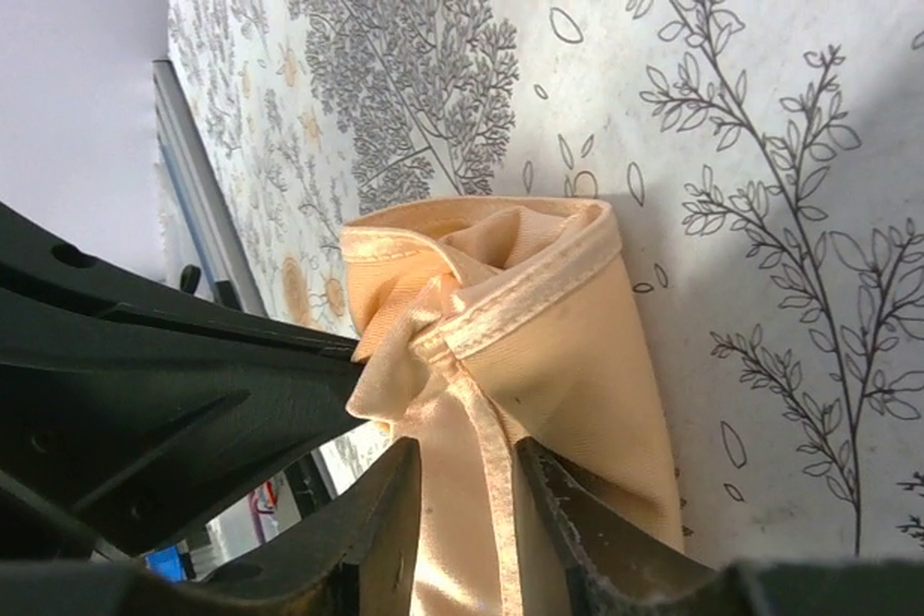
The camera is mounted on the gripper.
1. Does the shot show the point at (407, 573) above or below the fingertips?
Below
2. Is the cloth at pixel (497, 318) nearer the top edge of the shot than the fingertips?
Yes
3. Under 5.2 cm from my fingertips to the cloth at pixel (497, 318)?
Yes
